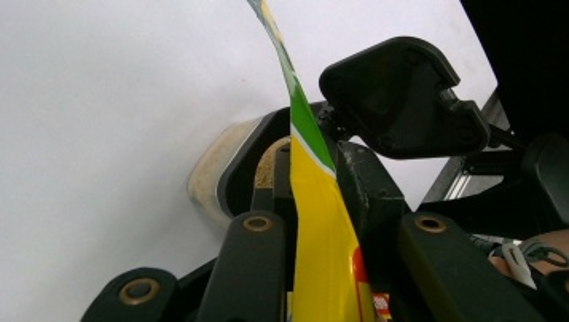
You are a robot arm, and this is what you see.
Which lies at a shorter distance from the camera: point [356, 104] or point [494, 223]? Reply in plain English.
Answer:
That's point [356, 104].
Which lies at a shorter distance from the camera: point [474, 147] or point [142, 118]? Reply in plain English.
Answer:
That's point [474, 147].
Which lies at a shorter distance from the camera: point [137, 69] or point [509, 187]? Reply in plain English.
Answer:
That's point [137, 69].
